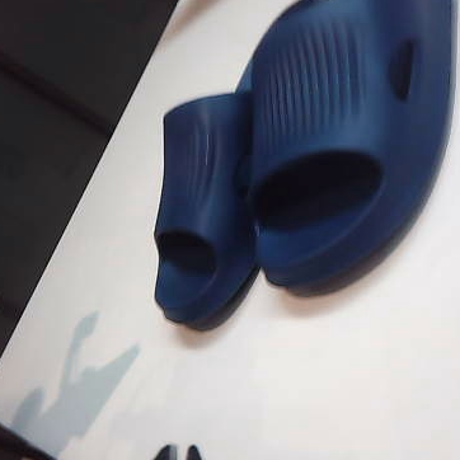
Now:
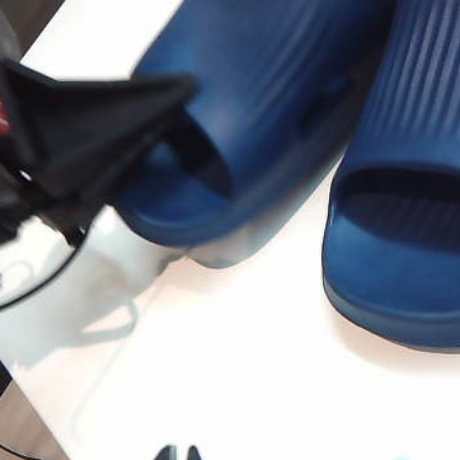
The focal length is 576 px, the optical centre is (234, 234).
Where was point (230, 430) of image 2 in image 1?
[234, 414]
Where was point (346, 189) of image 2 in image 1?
[260, 208]
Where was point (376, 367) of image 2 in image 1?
[315, 318]
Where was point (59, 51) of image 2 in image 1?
[77, 240]
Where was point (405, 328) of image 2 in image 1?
[312, 270]
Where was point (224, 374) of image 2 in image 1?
[223, 381]
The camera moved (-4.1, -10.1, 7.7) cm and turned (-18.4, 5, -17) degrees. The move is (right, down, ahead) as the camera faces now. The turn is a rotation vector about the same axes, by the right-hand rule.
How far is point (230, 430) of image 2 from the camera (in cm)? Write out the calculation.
In image 1: (234, 414)
Lens distortion: small
Corrected for the turn = (234, 414) rotated by (18.4, -5, 17) degrees = (161, 212)
Disparity in y = 212 - 430 = -218 px
Pixels from centre = 212 - 234 = -22 px
Depth = (focal length · move down - pixels from centre · move ahead) / disparity = (576 · (-10.1) - (-22) · 7.7) / (-218) = (-5817.6 - (-169.4)) / (-218) = -5648.2 / (-218) = 25.9 cm
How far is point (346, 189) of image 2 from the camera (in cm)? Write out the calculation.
In image 1: (260, 208)
Lens distortion: small
Corrected for the turn = (260, 208) rotated by (18.4, -5, 17) degrees = (246, 18)
Disparity in y = 18 - 189 = -171 px
Pixels from centre = 18 - 234 = -216 px
Depth = (focal length · move down - pixels from centre · move ahead) / disparity = (576 · (-10.1) - (-216) · 7.7) / (-171) = (-5817.6 - (-1663.2)) / (-171) = -4154.4 / (-171) = 24.3 cm
